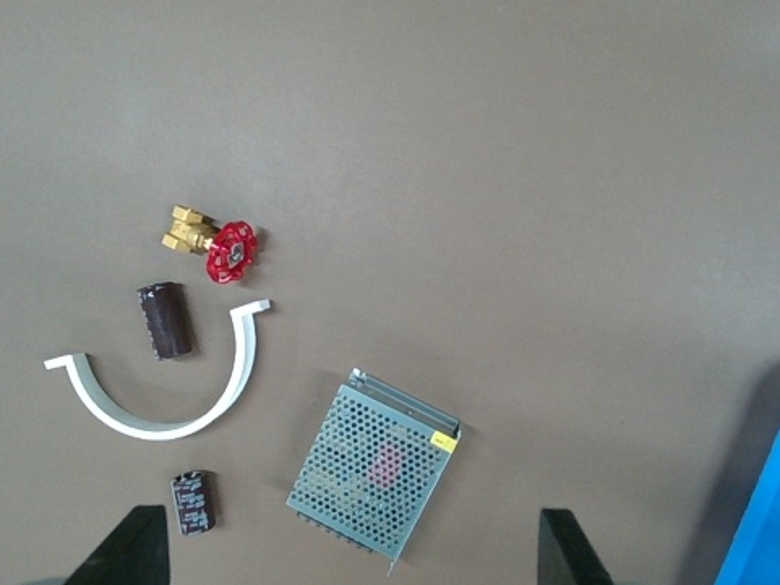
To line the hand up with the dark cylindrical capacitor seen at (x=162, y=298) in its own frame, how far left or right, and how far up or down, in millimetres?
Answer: Move 177 mm to the left and 37 mm up.
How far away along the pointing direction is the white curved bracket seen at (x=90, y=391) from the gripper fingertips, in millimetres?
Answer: Approx. 363 mm.
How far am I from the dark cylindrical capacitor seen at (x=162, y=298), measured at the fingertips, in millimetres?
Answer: Distance is 393 mm.
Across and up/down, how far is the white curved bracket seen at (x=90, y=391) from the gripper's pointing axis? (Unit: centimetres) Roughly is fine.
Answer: The sideways and vertical offset from the gripper's axis to the white curved bracket seen at (x=90, y=391) is 25 cm to the left and 4 cm down.
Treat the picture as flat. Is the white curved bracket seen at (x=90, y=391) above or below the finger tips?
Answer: The white curved bracket seen at (x=90, y=391) appears above the finger tips in the picture.
